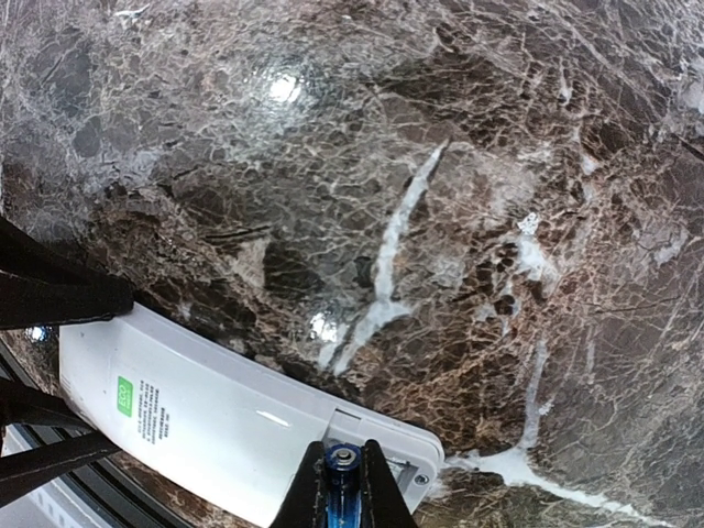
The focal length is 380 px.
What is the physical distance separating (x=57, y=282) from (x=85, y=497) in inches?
5.75

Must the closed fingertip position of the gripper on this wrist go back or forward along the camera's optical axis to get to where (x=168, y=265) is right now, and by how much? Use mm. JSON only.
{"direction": "forward", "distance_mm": 21}

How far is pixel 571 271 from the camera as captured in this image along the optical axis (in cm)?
9.0

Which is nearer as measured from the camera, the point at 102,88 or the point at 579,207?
the point at 579,207

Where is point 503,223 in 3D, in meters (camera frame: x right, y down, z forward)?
(0.042, -0.011, 0.093)

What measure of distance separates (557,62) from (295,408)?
0.393 feet

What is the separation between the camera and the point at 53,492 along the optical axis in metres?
0.15

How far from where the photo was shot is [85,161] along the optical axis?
117mm

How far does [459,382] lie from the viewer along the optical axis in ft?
0.33

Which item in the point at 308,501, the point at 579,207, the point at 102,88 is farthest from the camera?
the point at 102,88

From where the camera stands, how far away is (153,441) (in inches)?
4.14

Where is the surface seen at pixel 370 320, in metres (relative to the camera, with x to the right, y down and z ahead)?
(0.008, 0.015, 0.103)

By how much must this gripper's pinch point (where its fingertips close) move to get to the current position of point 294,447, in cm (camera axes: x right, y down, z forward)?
(-1.4, -0.1, 0.2)

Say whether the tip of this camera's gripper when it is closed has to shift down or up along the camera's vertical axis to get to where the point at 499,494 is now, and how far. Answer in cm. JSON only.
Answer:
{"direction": "down", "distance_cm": 2.5}

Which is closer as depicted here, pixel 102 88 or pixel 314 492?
pixel 314 492

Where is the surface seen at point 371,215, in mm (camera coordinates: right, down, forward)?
(8, -13, 99)

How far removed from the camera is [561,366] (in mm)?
94

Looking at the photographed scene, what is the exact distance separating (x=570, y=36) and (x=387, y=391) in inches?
4.60

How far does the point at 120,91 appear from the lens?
110mm

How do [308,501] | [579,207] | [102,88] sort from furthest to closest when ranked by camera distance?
[102,88]
[579,207]
[308,501]

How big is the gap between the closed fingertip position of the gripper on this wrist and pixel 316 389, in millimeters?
21

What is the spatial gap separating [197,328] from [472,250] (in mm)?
87

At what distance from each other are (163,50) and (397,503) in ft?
0.48

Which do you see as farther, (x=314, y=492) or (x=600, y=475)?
(x=600, y=475)

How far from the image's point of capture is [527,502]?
10.1 centimetres

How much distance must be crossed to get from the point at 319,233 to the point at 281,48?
0.185 ft

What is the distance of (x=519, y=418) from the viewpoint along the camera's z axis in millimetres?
99
